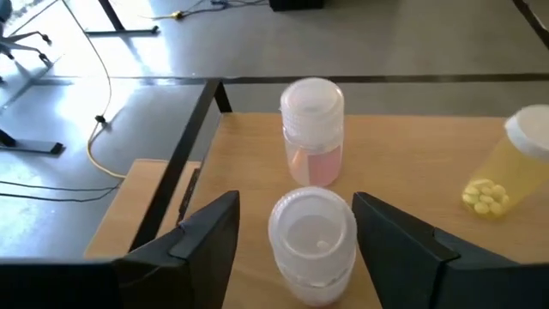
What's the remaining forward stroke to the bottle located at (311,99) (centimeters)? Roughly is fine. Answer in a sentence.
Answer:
Ignoring sideways offset, the bottle located at (311,99) is ahead of the fingertips along the approach axis by 4 centimeters.
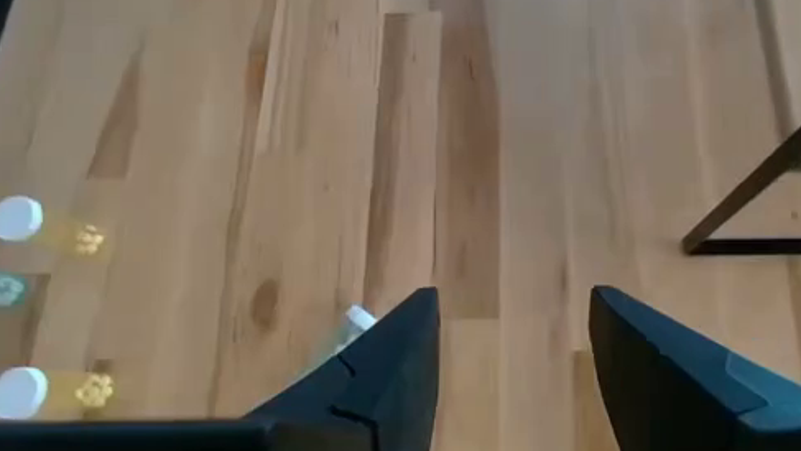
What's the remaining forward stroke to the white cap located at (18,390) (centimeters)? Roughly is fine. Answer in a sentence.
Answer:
Ignoring sideways offset, the white cap located at (18,390) is ahead of the fingertips along the approach axis by 13 centimeters.
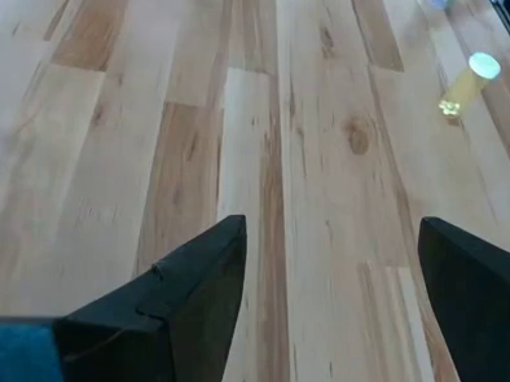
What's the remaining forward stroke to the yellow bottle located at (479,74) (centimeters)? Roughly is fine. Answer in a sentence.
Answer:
Ignoring sideways offset, the yellow bottle located at (479,74) is ahead of the fingertips along the approach axis by 27 centimeters.
